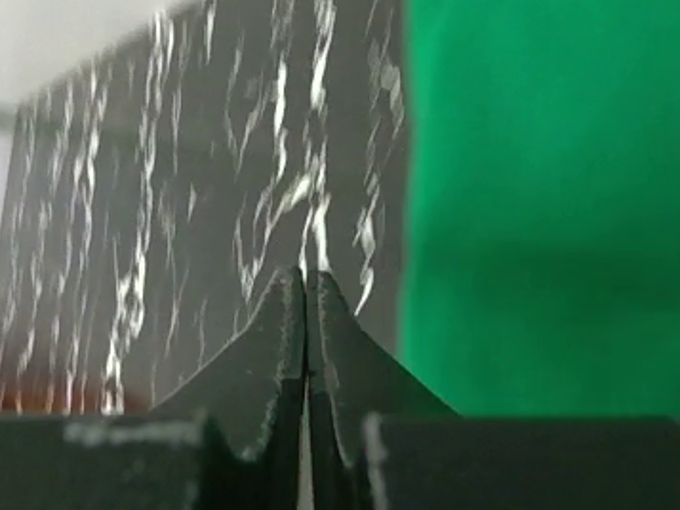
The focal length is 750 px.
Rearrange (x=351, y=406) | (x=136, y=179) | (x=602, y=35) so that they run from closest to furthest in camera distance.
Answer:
(x=351, y=406) < (x=602, y=35) < (x=136, y=179)

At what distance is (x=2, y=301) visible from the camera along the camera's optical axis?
2.764 ft

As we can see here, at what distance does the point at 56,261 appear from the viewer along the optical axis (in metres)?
0.666

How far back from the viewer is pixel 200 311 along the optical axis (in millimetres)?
399

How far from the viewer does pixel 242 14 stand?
39.6cm

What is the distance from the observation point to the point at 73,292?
606 mm

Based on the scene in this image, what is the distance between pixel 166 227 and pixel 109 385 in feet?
0.422

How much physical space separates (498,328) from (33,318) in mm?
648

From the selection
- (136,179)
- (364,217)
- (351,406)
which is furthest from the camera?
(136,179)

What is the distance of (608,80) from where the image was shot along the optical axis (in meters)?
0.132

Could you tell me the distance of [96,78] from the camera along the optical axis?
0.628 metres

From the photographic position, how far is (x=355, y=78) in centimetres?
30.0

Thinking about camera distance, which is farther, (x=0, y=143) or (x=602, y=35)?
(x=0, y=143)

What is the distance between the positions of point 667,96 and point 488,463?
0.110 m

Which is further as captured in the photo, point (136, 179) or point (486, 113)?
point (136, 179)

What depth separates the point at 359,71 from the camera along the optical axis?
0.299m

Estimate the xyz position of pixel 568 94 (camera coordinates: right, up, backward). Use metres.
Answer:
(0.042, 0.030, -0.137)

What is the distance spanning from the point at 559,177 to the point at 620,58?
0.024 m

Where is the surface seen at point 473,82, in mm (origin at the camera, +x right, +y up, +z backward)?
(27, 35, -151)

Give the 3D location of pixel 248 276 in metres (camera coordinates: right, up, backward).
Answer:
(-0.044, -0.010, -0.359)

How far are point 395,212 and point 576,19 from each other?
0.141 meters

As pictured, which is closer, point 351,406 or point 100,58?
point 351,406

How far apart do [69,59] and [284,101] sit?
399 mm
